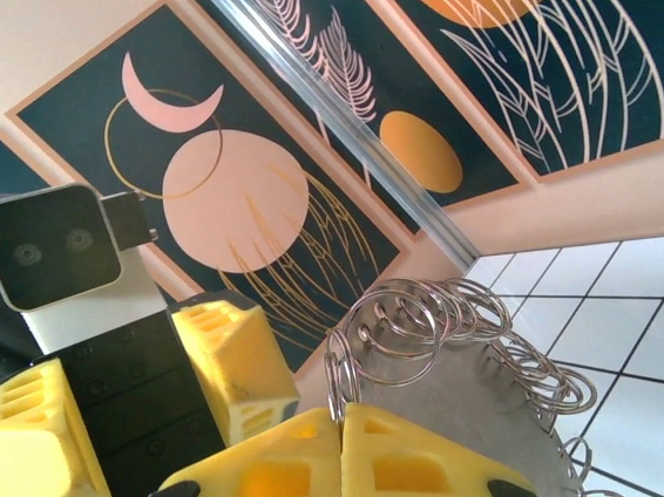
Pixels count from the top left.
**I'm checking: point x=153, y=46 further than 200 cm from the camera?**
nope

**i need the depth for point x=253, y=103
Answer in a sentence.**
Point x=253, y=103 sits about 83.5 cm away.

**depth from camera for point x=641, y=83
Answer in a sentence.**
Point x=641, y=83 sits about 46.9 cm away.

